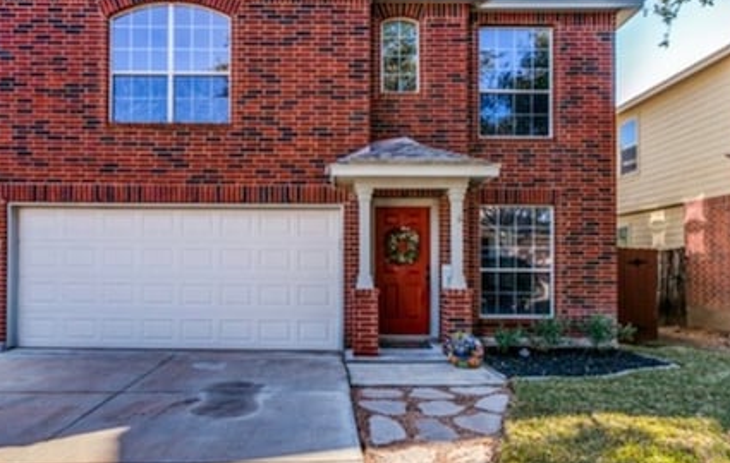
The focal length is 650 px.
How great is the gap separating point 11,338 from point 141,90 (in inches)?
157

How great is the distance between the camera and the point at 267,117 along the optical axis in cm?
927

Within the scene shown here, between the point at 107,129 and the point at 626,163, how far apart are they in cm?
1323

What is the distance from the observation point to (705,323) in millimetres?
13898

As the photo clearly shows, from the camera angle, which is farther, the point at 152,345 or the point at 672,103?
the point at 672,103

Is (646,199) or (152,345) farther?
(646,199)

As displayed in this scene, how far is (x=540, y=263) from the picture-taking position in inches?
388

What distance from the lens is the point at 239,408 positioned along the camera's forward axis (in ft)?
19.9

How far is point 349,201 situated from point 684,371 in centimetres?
485

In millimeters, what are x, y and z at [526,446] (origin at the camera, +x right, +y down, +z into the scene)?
(1191, 1581, 4792)

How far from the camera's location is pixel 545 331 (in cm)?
931

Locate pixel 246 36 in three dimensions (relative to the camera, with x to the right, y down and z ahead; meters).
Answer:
(-1.70, -2.81, 9.26)

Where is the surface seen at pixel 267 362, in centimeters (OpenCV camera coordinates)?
(-124, 167, 840)

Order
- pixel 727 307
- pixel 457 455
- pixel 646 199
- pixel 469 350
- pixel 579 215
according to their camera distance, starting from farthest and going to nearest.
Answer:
pixel 646 199, pixel 727 307, pixel 579 215, pixel 469 350, pixel 457 455

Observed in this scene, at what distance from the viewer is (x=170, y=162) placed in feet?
30.5

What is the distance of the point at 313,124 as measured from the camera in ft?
30.4

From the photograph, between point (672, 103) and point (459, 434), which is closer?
point (459, 434)

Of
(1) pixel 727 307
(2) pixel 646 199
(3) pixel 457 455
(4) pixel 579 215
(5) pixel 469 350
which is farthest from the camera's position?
(2) pixel 646 199

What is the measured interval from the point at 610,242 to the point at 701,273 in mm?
5593

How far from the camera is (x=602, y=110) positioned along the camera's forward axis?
32.1 feet

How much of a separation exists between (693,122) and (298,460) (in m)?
12.9

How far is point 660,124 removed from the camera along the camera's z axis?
15.4 metres

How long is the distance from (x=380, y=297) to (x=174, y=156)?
363 cm
